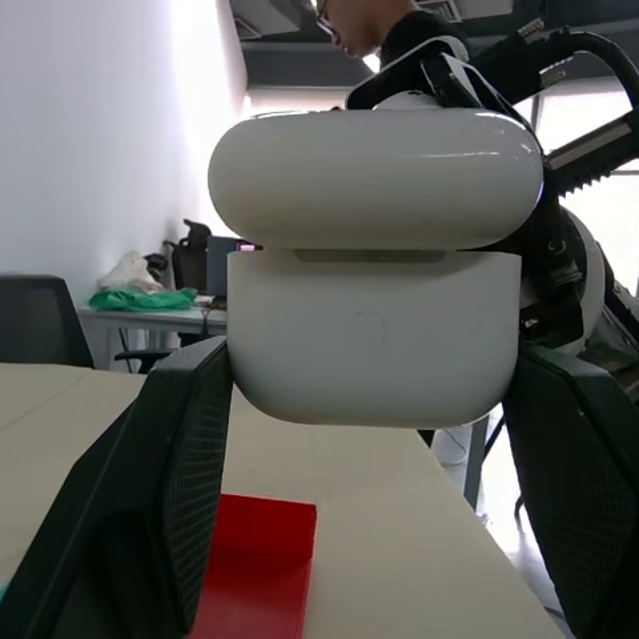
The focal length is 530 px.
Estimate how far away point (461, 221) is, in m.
0.08
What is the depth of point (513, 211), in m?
0.08
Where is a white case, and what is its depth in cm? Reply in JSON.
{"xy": [372, 266], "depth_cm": 8.8}
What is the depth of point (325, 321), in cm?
8.9
